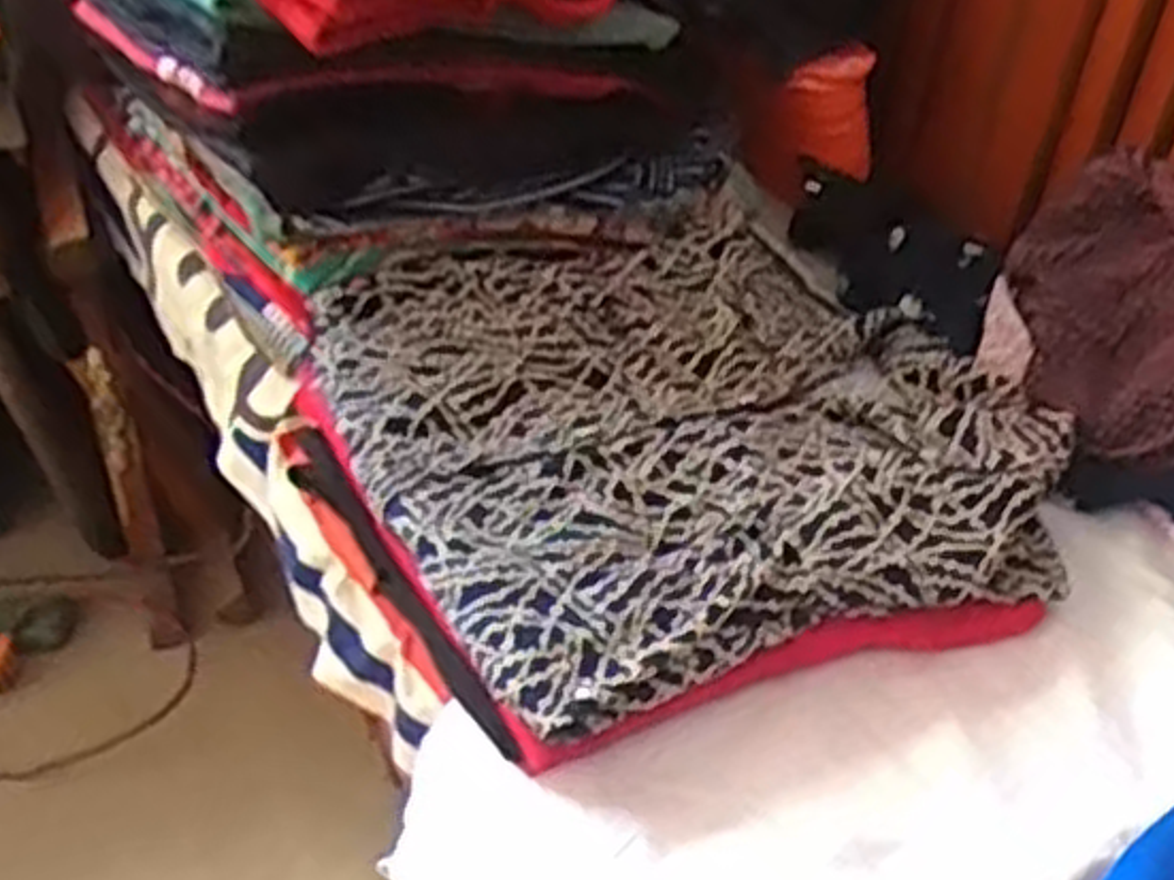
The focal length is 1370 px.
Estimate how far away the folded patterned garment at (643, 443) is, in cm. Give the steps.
Endpoints: (412, 585), (1065, 418)
True size ≈ 36.2 cm
Size in pixels = √((1065 - 412)² + (585 - 418)²) = 674 px
Depth = focal length · true size / size in pixels = 1370 · 36.2 / 674 = 73.6 cm
